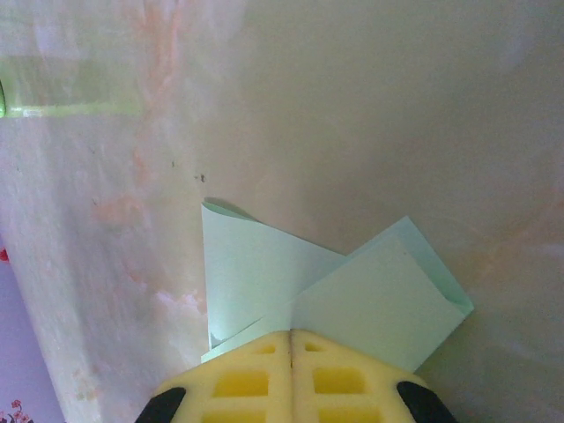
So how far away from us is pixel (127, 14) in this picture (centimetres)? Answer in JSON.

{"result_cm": 11.3}

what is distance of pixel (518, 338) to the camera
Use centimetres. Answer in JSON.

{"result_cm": 5.6}

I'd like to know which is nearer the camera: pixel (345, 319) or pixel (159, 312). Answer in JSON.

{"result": "pixel (345, 319)"}

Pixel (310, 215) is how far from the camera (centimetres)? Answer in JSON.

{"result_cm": 8.0}

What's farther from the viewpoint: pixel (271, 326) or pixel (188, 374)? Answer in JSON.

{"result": "pixel (271, 326)"}

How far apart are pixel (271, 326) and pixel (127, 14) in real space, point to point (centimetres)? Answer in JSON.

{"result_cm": 11.1}

